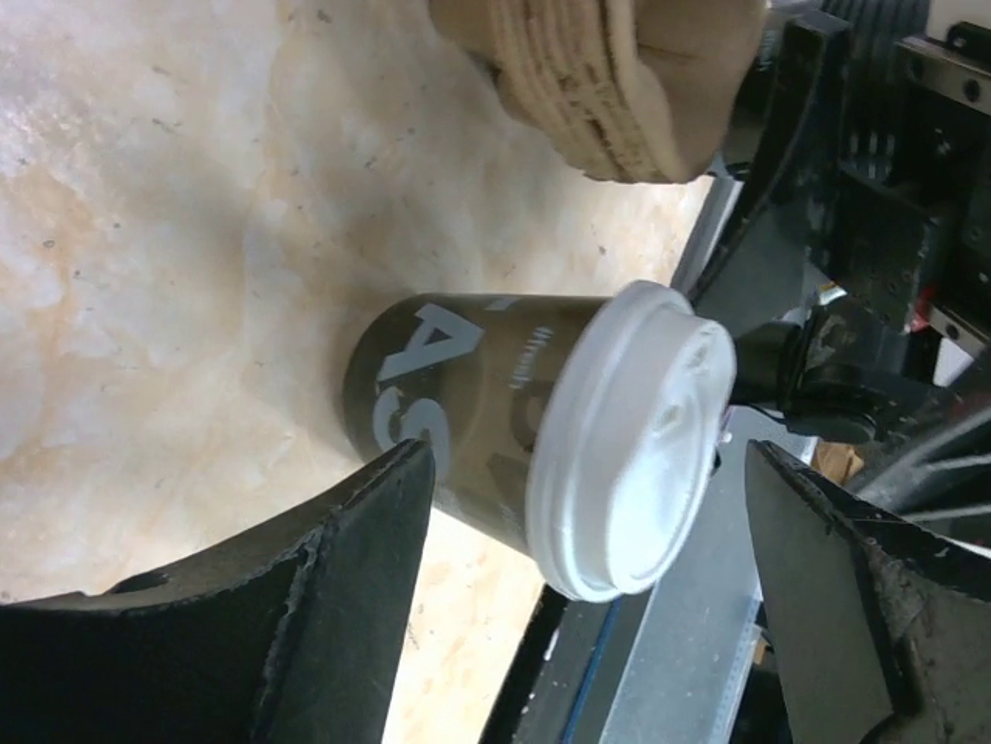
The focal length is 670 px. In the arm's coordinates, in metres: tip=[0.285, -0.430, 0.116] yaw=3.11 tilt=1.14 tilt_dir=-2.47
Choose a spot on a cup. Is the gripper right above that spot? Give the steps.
Cup: at (559, 394)
Where the gripper would land: (544, 449)
Gap right in the image ≈ 0.007 m
Gap up in the image ≈ 0.011 m
Image right, in the arm's axes = (cos(yaw), sin(yaw)) = (cos(3.11), sin(3.11)) = (-1.000, 0.032)
Image up, in the arm's axes = (-sin(yaw), cos(yaw)) = (-0.032, -1.000)
Move = gap right × image right + gap up × image up = 0.007 × (-1.000, 0.032) + 0.011 × (-0.032, -1.000) = (-0.007, -0.011) m
Target = tip + move = (0.285, -0.430) + (-0.007, -0.011) = (0.278, -0.441) m
Length of the move = √((-0.007)² + (-0.011)²) = 0.013 m
Lined up (within 0.02 m)? 0.013 < 0.02, so yes
